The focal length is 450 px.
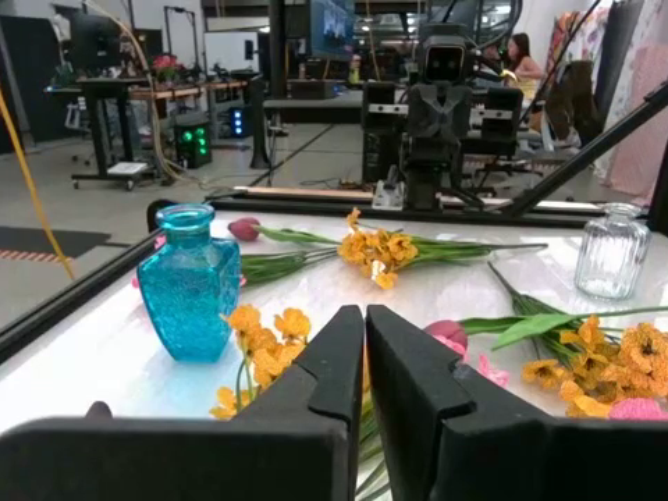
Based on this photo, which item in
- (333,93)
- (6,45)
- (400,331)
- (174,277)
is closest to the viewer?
(400,331)

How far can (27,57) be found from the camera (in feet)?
16.995

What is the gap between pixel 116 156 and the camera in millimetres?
4924

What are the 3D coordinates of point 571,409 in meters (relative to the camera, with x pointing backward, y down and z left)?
(-0.327, 0.116, -0.172)

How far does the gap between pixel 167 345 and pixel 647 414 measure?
0.361 metres

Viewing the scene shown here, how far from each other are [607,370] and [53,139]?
261.18 inches

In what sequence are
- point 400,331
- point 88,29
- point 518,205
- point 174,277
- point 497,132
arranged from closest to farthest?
point 400,331, point 174,277, point 497,132, point 518,205, point 88,29

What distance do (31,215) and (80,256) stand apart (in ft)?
3.974

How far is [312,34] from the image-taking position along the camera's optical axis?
4.131ft

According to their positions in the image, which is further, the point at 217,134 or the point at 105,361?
the point at 217,134

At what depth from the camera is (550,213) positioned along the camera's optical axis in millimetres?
754

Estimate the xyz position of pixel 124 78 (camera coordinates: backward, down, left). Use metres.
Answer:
(-4.328, -1.670, 2.037)

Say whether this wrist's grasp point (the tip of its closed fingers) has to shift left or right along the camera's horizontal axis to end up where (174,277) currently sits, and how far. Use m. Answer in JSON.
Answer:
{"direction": "left", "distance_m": 0.132}

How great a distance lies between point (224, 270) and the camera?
14.26 inches

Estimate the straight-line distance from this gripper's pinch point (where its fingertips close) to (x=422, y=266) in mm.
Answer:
482

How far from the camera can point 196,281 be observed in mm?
350

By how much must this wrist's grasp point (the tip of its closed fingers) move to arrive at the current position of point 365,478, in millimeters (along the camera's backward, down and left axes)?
(-172, 123, -12)

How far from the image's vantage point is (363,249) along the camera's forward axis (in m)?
0.544

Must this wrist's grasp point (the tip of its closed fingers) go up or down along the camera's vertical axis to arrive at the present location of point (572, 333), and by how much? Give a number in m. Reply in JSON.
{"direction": "down", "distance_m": 0.049}

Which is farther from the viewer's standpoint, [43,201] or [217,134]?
[217,134]

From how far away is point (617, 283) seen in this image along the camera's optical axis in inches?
19.09

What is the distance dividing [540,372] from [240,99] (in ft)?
20.816

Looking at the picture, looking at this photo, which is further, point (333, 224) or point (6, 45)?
point (6, 45)

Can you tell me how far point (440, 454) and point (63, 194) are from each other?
493.8 cm

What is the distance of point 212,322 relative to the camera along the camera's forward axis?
0.367 meters

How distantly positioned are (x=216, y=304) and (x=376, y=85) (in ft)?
1.170

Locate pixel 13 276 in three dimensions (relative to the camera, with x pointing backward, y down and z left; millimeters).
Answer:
(-2610, 154, 1904)
